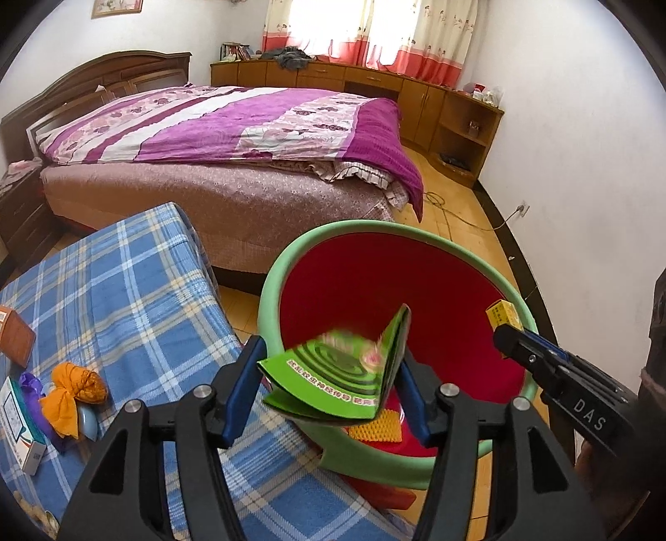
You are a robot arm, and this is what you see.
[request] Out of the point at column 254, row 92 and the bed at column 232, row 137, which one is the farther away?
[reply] point at column 254, row 92
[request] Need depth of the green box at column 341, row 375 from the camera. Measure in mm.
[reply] 100
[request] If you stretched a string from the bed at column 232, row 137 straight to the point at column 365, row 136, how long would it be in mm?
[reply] 364
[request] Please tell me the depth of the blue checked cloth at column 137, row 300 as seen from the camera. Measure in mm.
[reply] 191
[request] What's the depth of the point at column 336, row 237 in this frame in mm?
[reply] 248
